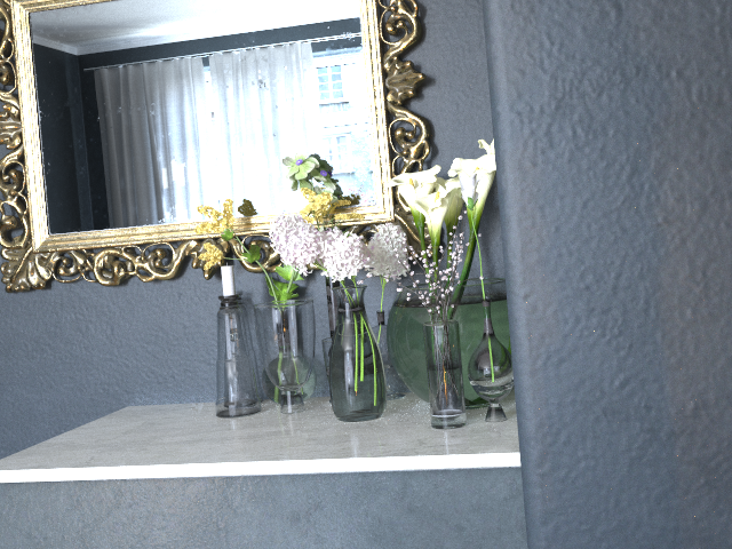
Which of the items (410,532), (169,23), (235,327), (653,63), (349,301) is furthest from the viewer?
(169,23)

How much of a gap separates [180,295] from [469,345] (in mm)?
775

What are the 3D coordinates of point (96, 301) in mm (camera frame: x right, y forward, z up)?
(-630, 2376, -63)

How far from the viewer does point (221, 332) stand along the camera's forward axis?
210 cm

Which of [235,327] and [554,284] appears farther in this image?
[235,327]

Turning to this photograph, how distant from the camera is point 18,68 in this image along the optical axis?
2.35m

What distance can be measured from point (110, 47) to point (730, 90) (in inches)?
64.8

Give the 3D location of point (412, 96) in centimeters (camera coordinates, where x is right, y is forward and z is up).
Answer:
(10, 214, 38)

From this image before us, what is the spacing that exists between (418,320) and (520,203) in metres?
0.86

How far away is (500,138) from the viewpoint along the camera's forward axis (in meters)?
1.06

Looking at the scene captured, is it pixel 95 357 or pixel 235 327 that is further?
pixel 95 357

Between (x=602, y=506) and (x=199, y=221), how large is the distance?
1.42 meters

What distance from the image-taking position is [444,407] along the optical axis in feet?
5.84

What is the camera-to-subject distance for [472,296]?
189 cm

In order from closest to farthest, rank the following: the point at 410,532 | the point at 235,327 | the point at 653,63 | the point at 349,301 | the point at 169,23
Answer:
the point at 653,63
the point at 410,532
the point at 349,301
the point at 235,327
the point at 169,23

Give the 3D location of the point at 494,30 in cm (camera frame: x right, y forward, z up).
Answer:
(13, 105, 26)

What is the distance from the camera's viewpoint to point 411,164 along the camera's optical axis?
2.15 m

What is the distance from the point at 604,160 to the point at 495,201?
3.68 ft

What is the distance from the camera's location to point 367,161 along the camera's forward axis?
2191 millimetres

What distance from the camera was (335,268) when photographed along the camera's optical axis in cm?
185

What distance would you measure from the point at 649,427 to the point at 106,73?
1667 millimetres

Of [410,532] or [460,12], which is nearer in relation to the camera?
[410,532]

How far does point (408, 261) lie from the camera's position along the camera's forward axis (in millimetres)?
2207
